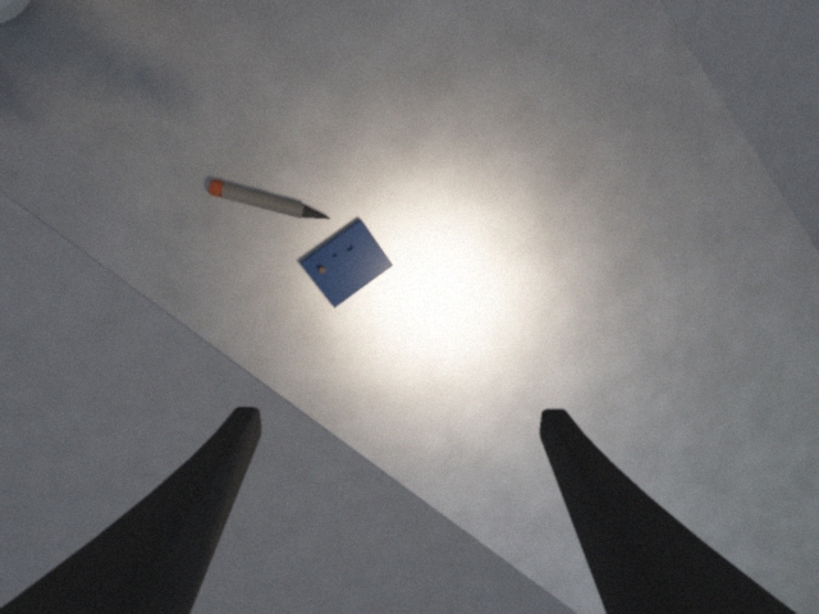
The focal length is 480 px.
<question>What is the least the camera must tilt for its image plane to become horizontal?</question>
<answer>19°.</answer>
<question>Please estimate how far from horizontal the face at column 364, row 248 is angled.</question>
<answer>0°.</answer>
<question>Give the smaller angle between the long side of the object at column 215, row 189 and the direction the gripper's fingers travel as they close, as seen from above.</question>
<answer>15°.</answer>
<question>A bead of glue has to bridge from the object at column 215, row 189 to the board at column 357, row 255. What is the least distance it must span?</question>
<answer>1.8 cm.</answer>
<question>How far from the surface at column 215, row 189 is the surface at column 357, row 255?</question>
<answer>13.9 cm.</answer>
